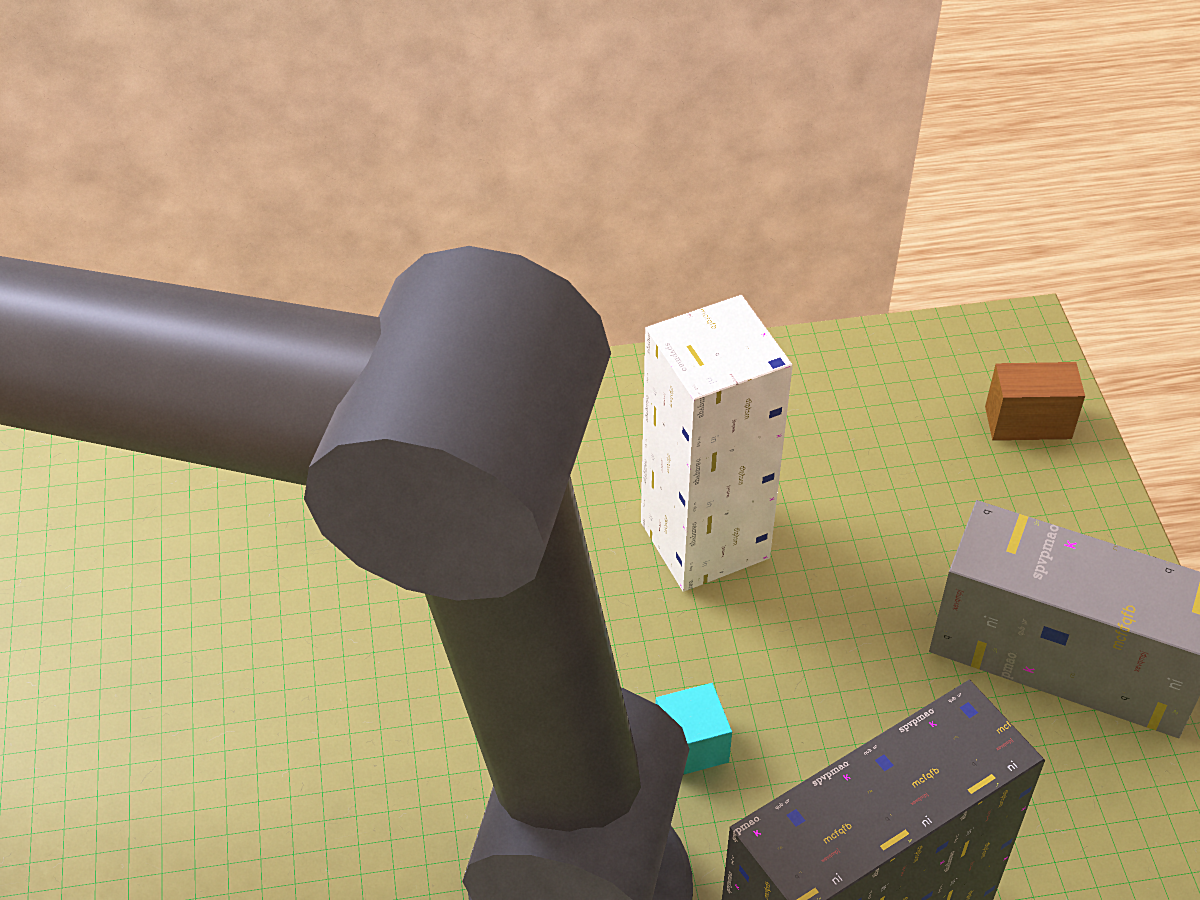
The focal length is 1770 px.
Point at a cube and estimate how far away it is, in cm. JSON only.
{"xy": [700, 725], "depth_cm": 109.2}
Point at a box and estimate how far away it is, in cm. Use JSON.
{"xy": [1074, 618], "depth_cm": 108.3}
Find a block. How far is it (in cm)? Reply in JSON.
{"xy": [1034, 401], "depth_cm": 125.6}
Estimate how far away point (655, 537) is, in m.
1.22
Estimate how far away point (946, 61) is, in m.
2.79
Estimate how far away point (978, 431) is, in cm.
129.3
